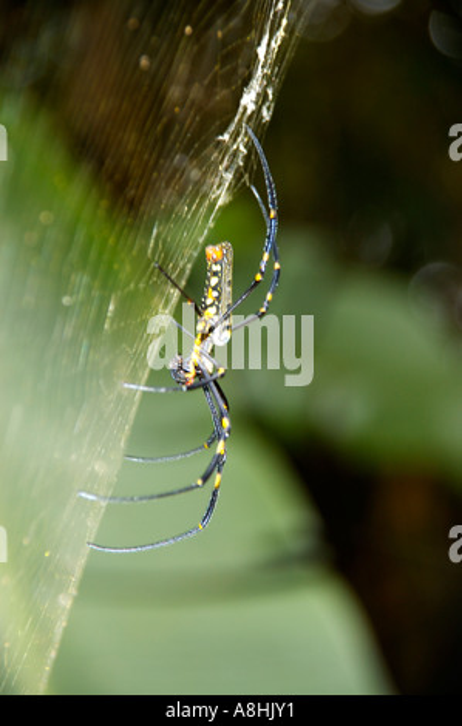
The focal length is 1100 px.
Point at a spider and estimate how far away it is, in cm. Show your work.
Pixel: (203, 359)
Edges: (150, 547), (255, 136)
Apparent size = sqrt((255 - 150)^2 + (547 - 136)^2) = 424 px
Real size ≈ 12.5 cm
Depth = focal length * real size / apparent size = 1100 * 12.5 / 424 = 32.4 cm
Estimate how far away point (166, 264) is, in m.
0.307
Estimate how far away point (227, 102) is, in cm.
30.5
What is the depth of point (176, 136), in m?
0.308
